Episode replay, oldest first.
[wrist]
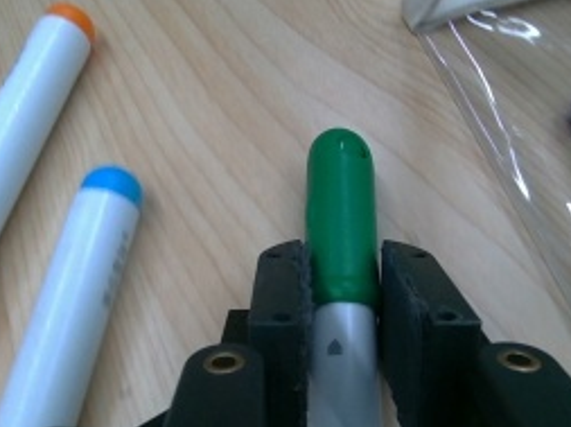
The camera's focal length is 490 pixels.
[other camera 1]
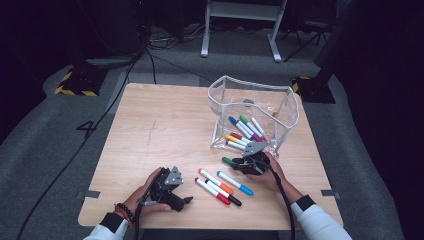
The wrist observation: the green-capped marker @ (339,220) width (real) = 1.4 cm
